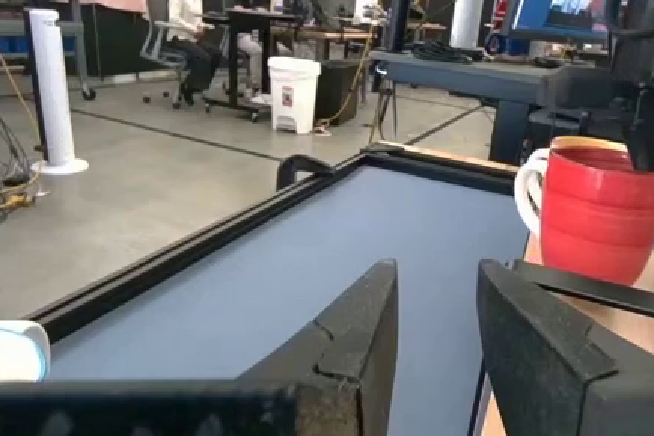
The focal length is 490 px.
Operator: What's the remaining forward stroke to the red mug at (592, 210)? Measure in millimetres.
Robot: Around 228 mm
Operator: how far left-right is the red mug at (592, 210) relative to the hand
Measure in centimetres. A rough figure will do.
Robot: Right by 13 cm
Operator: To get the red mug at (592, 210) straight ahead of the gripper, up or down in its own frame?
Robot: Down
